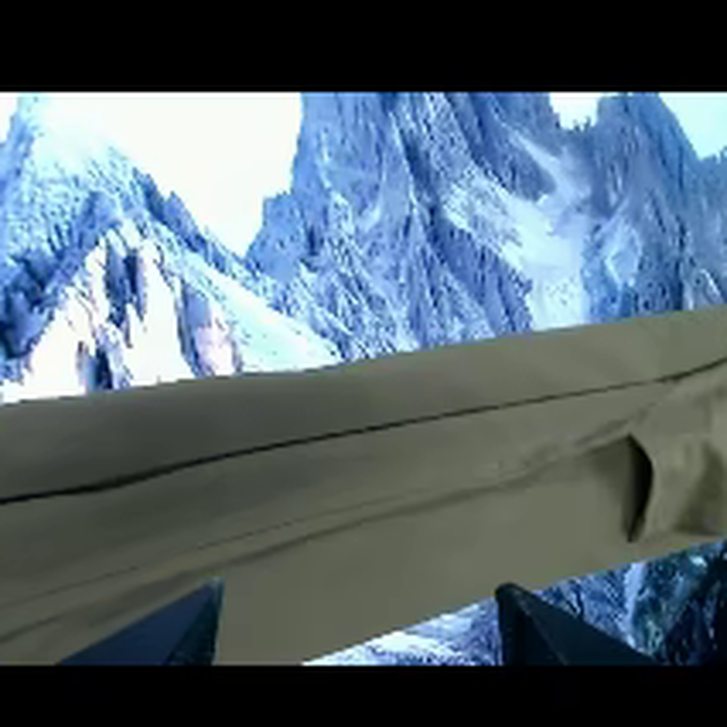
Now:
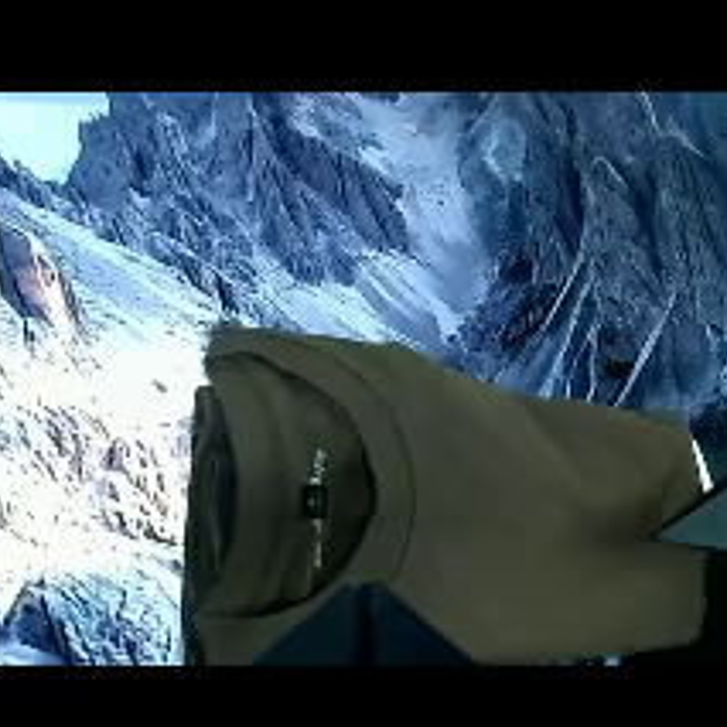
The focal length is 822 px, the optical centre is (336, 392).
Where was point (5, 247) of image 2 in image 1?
[188, 307]
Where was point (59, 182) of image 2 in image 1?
[241, 252]
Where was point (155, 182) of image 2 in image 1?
[322, 259]
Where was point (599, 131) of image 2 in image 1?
[705, 244]
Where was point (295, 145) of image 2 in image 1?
[446, 234]
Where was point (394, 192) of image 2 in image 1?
[524, 288]
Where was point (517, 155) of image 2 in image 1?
[633, 261]
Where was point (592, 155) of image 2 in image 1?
[696, 267]
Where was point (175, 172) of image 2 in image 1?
[341, 251]
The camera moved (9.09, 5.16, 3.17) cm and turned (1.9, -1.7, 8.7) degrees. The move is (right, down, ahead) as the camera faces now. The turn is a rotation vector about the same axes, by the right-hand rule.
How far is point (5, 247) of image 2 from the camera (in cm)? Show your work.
Match in image 1: (188, 307)
Lens distortion: small
With the camera's turn undone = (188, 307) rotated by (-1.9, 1.7, -8.7) degrees = (204, 356)
Shift in x = 204 - 5 = 199 px
Pixels from centre = 204 - 336 = -132 px
Depth = (focal length * move right - pixels from centre * move ahead) / shift = (822 * 9.09 - (-132) * 3.17) / 199 = (7471.98 - (-418.44)) / 199 = 7890.42 / 199 = 39.7 cm
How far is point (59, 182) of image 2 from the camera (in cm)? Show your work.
Match in image 1: (241, 252)
Lens distortion: small
With the camera's turn undone = (241, 252) rotated by (-1.9, 1.7, -8.7) degrees = (248, 294)
Shift in x = 248 - 59 = 189 px
Pixels from centre = 248 - 336 = -88 px
Depth = (focal length * move right - pixels from centre * move ahead) / shift = (822 * 9.09 - (-88) * 3.17) / 189 = (7471.98 - (-278.96)) / 189 = 7750.94 / 189 = 41.0 cm
